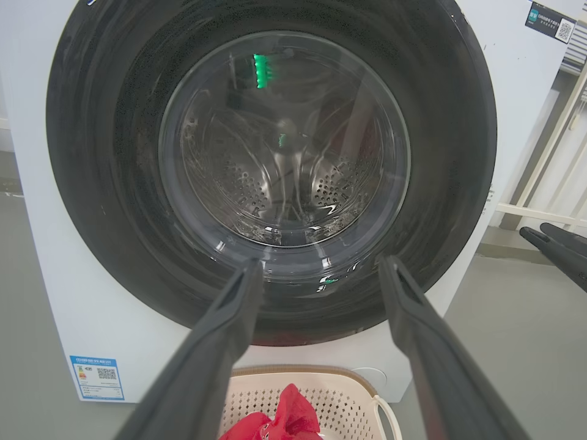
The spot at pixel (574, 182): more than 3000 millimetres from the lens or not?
no
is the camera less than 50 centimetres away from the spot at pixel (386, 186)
yes
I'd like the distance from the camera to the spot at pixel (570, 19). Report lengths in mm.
The estimated depth of the spot at pixel (570, 19) from the camera is 305 millimetres.
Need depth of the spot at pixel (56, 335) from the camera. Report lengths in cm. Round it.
In camera coordinates, the spot at pixel (56, 335) has a depth of 56 centimetres.
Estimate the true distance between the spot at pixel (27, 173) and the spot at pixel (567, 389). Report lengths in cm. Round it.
From the spot at pixel (27, 173) to the spot at pixel (567, 389) it is 134 centimetres.
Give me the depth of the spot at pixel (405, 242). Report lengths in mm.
The spot at pixel (405, 242) is at a depth of 396 millimetres.
